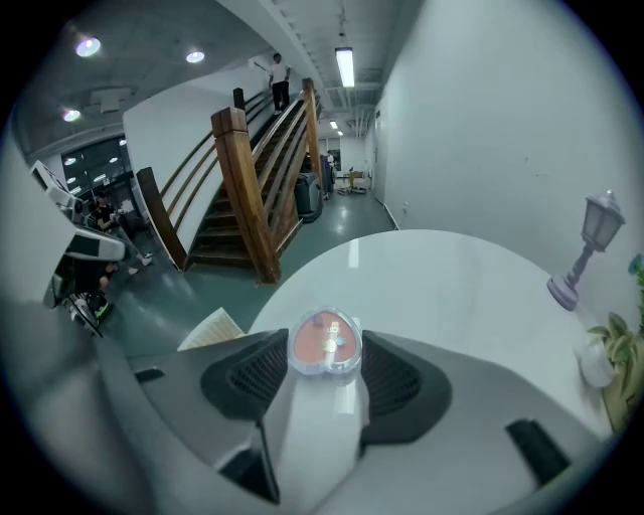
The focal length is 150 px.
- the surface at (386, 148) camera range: 204 cm.
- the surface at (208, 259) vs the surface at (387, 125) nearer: The surface at (208, 259).
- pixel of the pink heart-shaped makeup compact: (322, 340)
